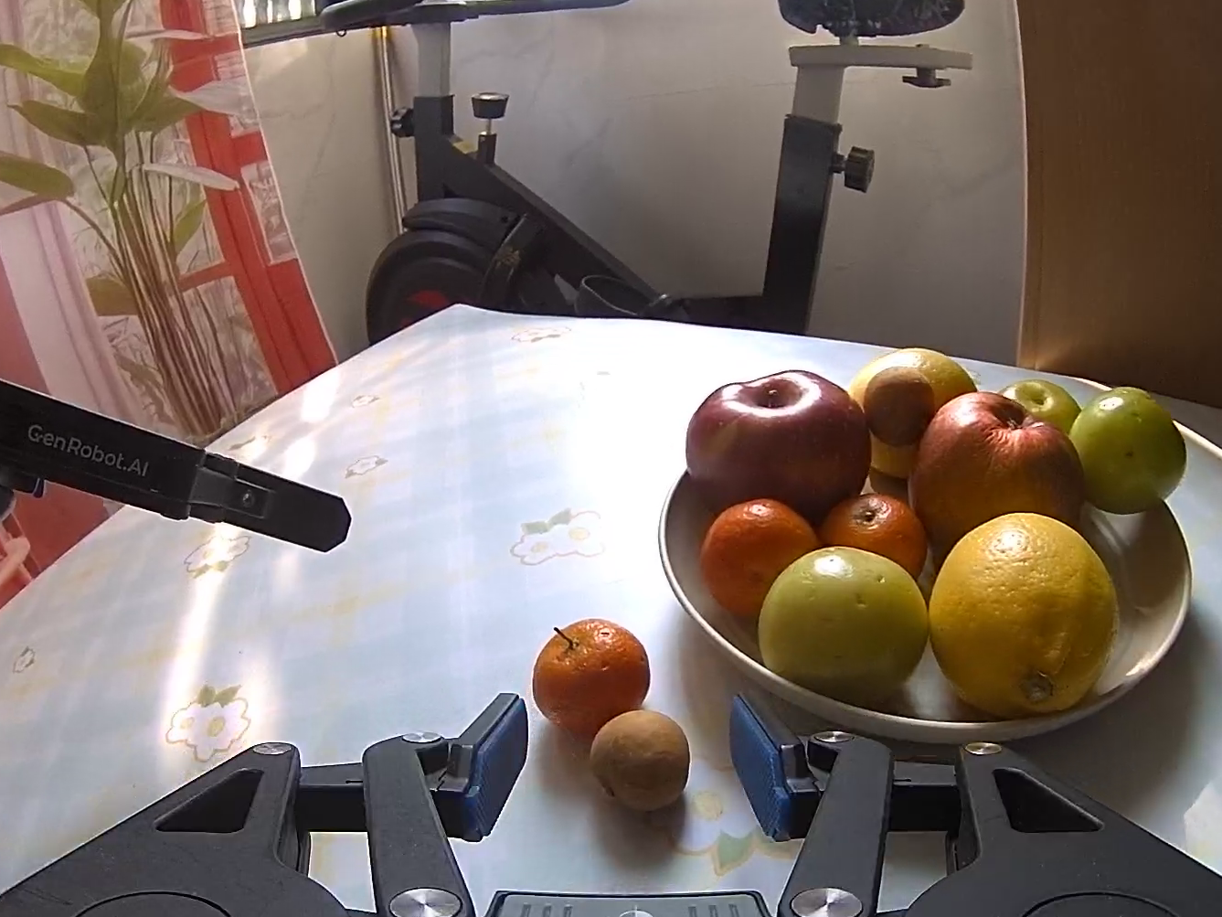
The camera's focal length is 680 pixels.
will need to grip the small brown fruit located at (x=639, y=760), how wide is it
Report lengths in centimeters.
approximately 2.7 cm
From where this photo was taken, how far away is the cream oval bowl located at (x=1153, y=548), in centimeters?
approximately 19.3 cm
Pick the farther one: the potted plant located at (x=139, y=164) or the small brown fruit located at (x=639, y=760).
the potted plant
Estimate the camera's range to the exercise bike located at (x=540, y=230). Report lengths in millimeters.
approximately 894 mm
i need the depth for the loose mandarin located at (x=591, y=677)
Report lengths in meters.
approximately 0.191 m
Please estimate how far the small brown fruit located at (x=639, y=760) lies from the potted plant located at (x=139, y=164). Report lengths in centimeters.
approximately 86.5 cm
